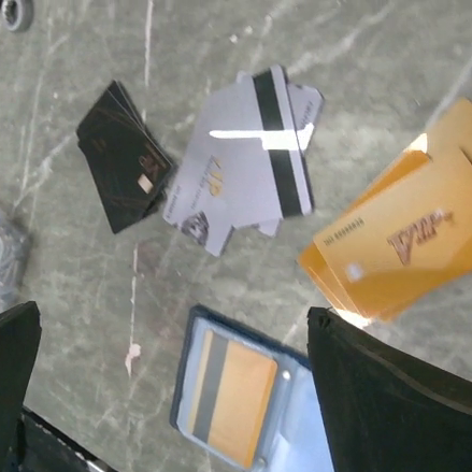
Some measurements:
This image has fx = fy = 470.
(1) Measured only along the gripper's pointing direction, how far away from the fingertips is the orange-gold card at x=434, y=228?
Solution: 77 mm.
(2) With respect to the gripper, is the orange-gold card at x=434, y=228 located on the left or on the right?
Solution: Right.
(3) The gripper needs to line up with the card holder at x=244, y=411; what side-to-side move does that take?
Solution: Right by 43 mm.
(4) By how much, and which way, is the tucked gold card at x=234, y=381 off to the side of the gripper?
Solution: Right by 37 mm.
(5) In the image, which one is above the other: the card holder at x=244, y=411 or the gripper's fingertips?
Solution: The gripper's fingertips.
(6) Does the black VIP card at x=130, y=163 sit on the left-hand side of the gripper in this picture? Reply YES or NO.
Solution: YES.
